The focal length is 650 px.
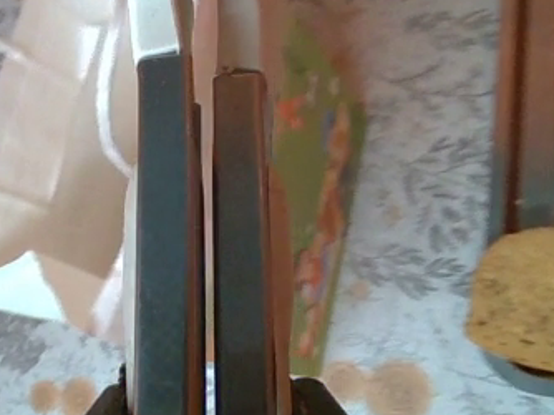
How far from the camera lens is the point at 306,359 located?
47.4cm

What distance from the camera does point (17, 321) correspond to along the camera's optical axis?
0.611 metres

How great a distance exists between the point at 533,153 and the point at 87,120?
1.018 ft

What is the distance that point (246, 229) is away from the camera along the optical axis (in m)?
0.090

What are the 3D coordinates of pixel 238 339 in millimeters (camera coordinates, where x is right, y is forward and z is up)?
(-5, 85, -17)

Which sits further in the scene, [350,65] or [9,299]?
[350,65]

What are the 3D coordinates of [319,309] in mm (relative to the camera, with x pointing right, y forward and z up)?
(30, 480, -74)

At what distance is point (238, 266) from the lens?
0.289 feet

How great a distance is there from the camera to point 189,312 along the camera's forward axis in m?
0.083

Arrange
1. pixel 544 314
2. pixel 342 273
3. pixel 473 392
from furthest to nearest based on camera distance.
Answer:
pixel 342 273 → pixel 473 392 → pixel 544 314

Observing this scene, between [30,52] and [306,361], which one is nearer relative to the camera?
[30,52]

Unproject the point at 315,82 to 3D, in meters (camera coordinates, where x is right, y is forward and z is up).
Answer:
(0.024, 0.424, 0.081)

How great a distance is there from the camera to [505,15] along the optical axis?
1.663ft

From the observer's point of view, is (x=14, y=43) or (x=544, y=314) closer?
(x=14, y=43)

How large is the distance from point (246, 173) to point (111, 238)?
0.320 meters

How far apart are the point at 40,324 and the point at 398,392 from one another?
1.106 feet

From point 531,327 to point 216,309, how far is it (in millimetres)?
379

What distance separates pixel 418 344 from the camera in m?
0.475

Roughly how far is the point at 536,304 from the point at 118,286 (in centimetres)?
27.8

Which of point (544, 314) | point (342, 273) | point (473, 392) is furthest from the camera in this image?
point (342, 273)

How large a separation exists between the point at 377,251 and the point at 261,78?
416 millimetres

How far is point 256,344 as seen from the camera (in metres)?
0.084

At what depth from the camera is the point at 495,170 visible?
481mm
